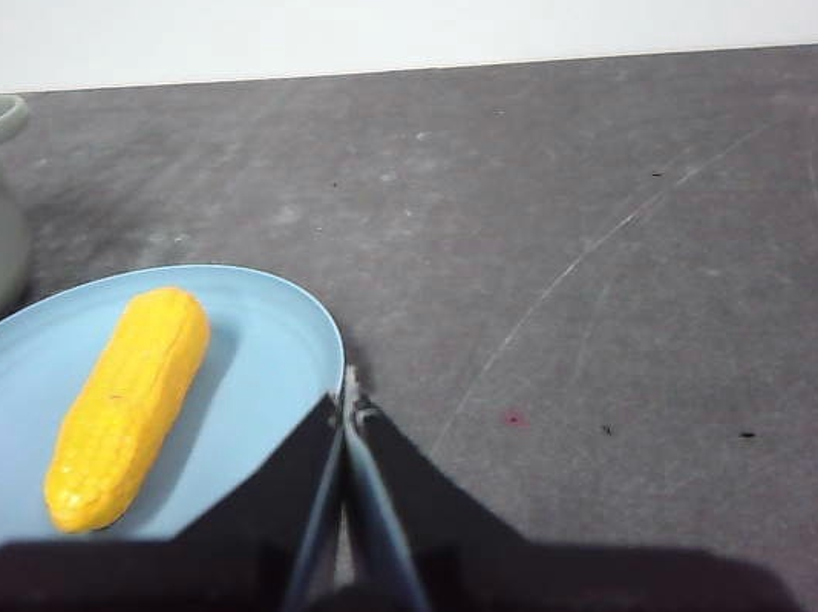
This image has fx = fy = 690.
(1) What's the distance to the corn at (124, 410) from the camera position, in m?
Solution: Its depth is about 0.273 meters.
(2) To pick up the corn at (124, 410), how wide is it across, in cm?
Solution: Probably around 3.9 centimeters.
